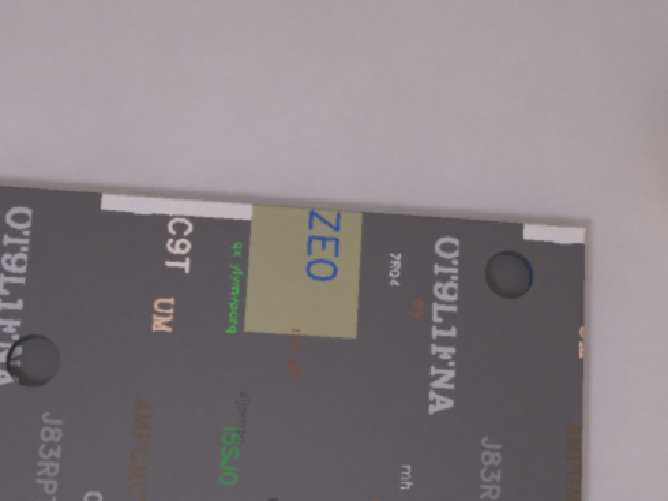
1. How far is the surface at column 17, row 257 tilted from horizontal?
Approx. 0 degrees.
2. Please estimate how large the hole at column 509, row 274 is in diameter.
Approx. 1.3 centimetres.
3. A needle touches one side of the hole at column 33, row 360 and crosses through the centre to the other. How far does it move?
Approx. 1.4 centimetres.
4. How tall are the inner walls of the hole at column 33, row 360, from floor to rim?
Approx. 0.5 centimetres.
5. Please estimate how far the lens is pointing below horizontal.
Approx. 76 degrees.
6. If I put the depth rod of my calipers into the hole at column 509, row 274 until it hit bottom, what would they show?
Approx. 0.5 centimetres.
